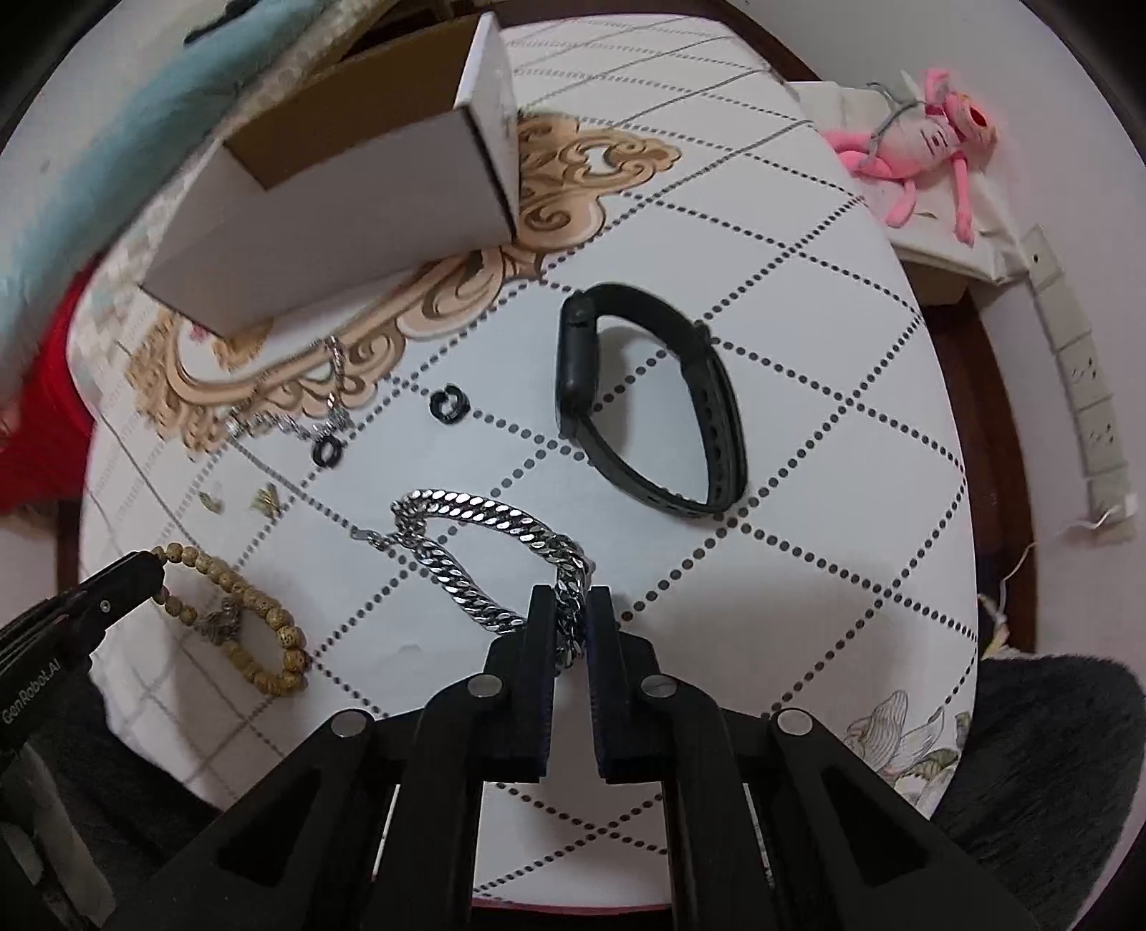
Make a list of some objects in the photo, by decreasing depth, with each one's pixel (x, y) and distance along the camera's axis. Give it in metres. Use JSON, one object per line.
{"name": "small gold earring", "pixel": [266, 501], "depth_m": 0.157}
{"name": "black ring", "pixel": [327, 452], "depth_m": 0.155}
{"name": "black ring", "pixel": [449, 404], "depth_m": 0.151}
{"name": "wooden bead bracelet", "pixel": [221, 626], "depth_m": 0.149}
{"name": "black fitness band", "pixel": [711, 391], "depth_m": 0.122}

